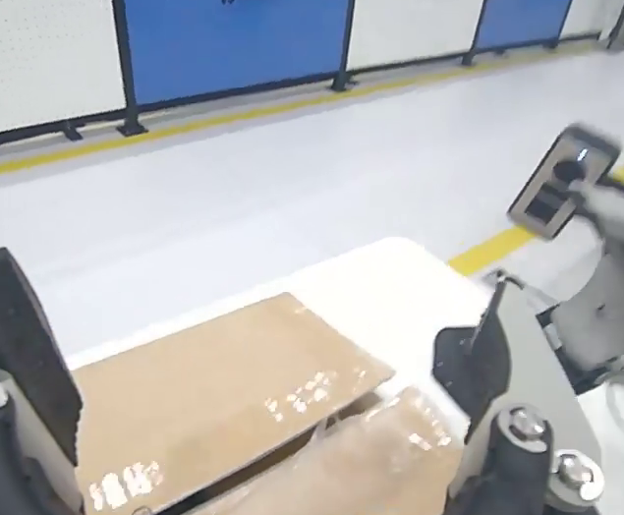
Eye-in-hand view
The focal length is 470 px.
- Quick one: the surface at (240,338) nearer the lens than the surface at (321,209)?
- yes
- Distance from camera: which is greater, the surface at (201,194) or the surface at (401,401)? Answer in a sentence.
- As for the surface at (201,194) and the surface at (401,401), the farther away is the surface at (201,194).
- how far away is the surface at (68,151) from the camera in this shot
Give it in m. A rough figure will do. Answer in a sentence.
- Along the camera's viewing axis, the surface at (68,151) is 2.2 metres out.
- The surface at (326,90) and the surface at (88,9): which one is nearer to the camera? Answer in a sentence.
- Weighing the surface at (326,90) against the surface at (88,9) for camera distance, the nearer is the surface at (88,9).
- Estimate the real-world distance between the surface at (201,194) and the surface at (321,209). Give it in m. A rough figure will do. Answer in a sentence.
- The estimated distance from the surface at (321,209) to the surface at (201,194) is 0.5 metres.
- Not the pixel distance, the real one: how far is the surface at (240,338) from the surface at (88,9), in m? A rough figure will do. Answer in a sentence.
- Going straight from the surface at (240,338) to the surface at (88,9) covers 2.2 metres.
